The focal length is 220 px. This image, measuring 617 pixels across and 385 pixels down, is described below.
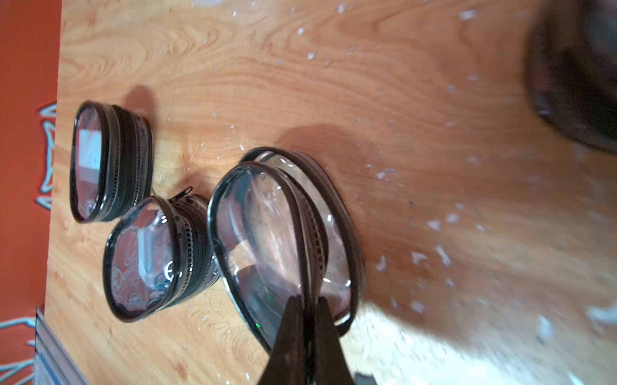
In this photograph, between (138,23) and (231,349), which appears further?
(138,23)

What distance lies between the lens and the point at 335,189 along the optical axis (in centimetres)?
12.2

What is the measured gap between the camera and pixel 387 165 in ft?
0.36

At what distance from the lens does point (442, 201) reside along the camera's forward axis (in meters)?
0.10

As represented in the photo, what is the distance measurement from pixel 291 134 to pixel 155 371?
0.25 m

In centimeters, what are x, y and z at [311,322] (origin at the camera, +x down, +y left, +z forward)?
(4.7, 0.0, 7.9)

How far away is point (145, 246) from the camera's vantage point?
144mm

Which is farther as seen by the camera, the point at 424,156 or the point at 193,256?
the point at 193,256

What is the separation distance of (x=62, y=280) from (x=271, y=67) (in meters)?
0.41

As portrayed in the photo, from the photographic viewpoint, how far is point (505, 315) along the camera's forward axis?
3.52 inches

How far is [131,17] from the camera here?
0.724 ft

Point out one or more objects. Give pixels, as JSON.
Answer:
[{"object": "open pouch", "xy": [267, 234]}]

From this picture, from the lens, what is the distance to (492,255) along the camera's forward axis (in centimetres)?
9.1

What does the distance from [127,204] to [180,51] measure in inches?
5.32

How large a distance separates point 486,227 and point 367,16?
0.11 meters

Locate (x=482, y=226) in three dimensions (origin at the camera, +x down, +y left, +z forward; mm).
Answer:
(16, -73, 93)

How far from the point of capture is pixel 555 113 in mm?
82

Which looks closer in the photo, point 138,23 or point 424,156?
point 424,156
